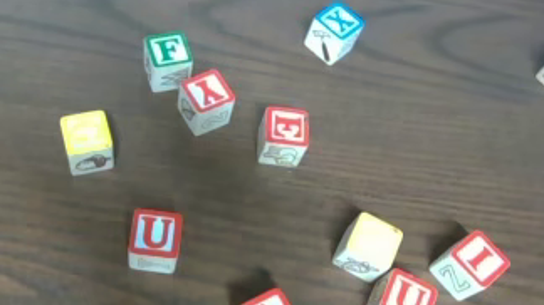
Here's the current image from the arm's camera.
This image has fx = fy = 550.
width of the block at <373, 237> in scene	1.4 inches
the baseball-face cube at <209, 99> - width	1.5 inches
depth of the block at <373, 237>	13.7 inches
